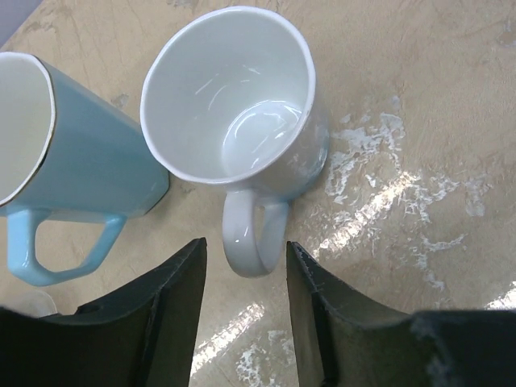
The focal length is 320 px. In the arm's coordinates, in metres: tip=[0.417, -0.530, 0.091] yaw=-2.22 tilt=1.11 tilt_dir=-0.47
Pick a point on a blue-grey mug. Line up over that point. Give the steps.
Blue-grey mug: pixel (77, 163)
Where the gripper would land: (245, 247)
Offset right in the picture ≈ -0.079 m
Offset up in the picture ≈ 0.041 m
Picture right, in the arm's axes = (cos(yaw), sin(yaw)) = (cos(-2.22), sin(-2.22)) = (-0.605, -0.797)
Picture up, in the arm's axes = (-sin(yaw), cos(yaw)) = (0.797, -0.605)
Move = offset right · picture right + offset up · picture up = -0.079 · (-0.605, -0.797) + 0.041 · (0.797, -0.605) = (0.080, 0.038) m
Target = tip + move = (0.417, -0.530) + (0.080, 0.038) = (0.497, -0.492) m
Length of the move = √(0.080² + 0.038²) = 0.089 m
Lined up to begin with (within 0.02 m)? 0.089 ≥ 0.02, so no
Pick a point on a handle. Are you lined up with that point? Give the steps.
Handle: pixel (24, 222)
Where the gripper would land: (245, 247)
Offset right in the picture ≈ -0.100 m
Offset up in the picture ≈ 0.011 m
Picture right, in the arm's axes = (cos(yaw), sin(yaw)) = (cos(-2.22), sin(-2.22)) = (-0.605, -0.797)
Picture up, in the arm's axes = (-sin(yaw), cos(yaw)) = (0.797, -0.605)
Move = offset right · picture right + offset up · picture up = -0.100 · (-0.605, -0.797) + 0.011 · (0.797, -0.605) = (0.069, 0.073) m
Target = tip + move = (0.417, -0.530) + (0.069, 0.073) = (0.486, -0.457) m
Length of the move = √(0.069² + 0.073²) = 0.100 m
Lined up (within 0.02 m)? 0.100 ≥ 0.02, so no
